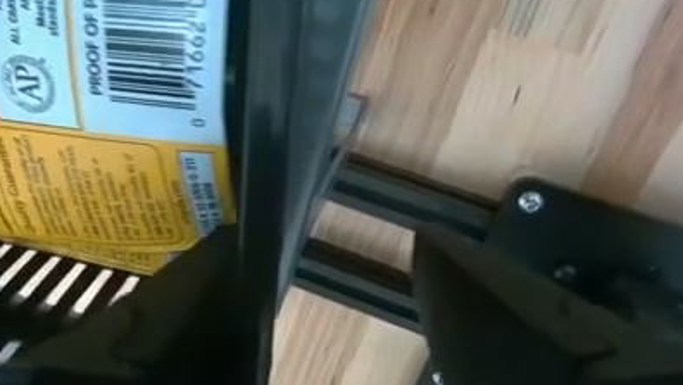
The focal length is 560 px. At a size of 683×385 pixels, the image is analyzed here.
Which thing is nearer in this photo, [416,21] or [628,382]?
[628,382]

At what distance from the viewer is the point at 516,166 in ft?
0.88

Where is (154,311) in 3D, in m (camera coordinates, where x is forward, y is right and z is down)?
(0.069, -0.023, 0.015)

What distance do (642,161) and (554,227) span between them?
0.05 m

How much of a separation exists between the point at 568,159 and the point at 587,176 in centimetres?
1.2

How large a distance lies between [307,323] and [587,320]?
25.5 cm

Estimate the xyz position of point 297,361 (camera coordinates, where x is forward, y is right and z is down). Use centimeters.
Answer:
(33.3, -2.7, 9.8)

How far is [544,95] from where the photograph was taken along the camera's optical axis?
0.25 metres

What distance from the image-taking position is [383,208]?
0.899 ft

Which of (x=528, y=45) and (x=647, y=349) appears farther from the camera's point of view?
(x=528, y=45)

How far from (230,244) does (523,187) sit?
0.18 metres

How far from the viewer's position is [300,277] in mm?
295

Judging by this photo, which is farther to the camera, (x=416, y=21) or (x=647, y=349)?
(x=416, y=21)

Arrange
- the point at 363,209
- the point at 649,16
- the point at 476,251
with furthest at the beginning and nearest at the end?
the point at 363,209 → the point at 649,16 → the point at 476,251

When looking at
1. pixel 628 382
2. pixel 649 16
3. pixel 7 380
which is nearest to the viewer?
pixel 7 380

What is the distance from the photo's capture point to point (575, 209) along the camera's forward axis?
24.7cm

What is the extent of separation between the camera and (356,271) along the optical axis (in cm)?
29.1

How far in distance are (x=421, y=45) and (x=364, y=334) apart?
0.16 metres

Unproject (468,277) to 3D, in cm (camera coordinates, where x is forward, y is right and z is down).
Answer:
(8.4, 1.8, 1.2)

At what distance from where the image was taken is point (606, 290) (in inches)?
9.82

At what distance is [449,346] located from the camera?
9.2 centimetres

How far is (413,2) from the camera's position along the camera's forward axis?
24.4 centimetres
